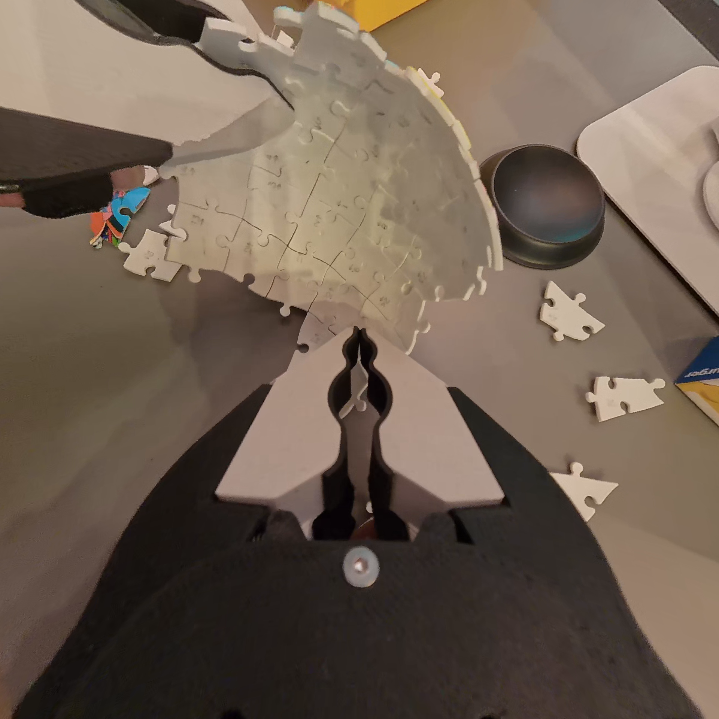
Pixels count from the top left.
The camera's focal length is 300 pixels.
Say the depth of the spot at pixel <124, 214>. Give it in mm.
About 177 mm.
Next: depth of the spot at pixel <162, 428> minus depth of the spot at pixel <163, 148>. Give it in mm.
About 72 mm.
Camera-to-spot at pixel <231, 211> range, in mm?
About 140 mm.
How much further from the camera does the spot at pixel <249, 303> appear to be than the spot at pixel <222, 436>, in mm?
About 94 mm.
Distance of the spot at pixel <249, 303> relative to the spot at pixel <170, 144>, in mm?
About 94 mm.
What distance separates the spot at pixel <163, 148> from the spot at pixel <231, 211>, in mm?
About 60 mm.
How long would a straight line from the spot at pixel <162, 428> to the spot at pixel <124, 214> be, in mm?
About 128 mm.
